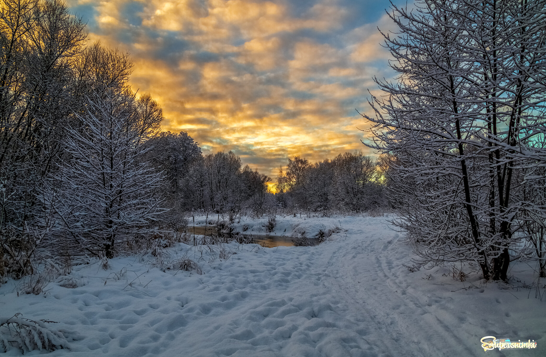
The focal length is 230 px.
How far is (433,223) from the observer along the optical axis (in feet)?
18.2

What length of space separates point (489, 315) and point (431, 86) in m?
3.76

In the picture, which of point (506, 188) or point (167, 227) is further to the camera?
point (167, 227)

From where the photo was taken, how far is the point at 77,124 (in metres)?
9.49

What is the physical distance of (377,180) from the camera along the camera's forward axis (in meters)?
31.4

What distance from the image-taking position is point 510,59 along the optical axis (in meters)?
3.84

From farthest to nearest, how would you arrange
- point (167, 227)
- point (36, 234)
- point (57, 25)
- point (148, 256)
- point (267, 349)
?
1. point (167, 227)
2. point (57, 25)
3. point (148, 256)
4. point (36, 234)
5. point (267, 349)

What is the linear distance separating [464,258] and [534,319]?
1.23m

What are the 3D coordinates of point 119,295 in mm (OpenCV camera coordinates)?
(-2666, 2039, 4078)

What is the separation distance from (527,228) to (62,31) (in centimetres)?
1509

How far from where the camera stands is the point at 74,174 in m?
6.24

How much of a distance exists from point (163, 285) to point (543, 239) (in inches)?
254

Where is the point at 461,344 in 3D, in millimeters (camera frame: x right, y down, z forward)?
(2494, 2197, 3105)

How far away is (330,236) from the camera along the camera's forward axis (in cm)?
1371

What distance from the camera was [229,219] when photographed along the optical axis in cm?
2103

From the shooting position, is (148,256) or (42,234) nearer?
(42,234)

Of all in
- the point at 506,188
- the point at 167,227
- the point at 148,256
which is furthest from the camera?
the point at 167,227

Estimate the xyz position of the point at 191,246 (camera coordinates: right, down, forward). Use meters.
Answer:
(-2.98, 2.46, 8.53)

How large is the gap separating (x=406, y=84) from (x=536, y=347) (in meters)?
4.74

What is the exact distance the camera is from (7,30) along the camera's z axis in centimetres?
748

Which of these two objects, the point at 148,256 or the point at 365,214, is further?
the point at 365,214

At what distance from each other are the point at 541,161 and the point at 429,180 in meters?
3.24

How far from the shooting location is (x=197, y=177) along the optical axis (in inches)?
1548
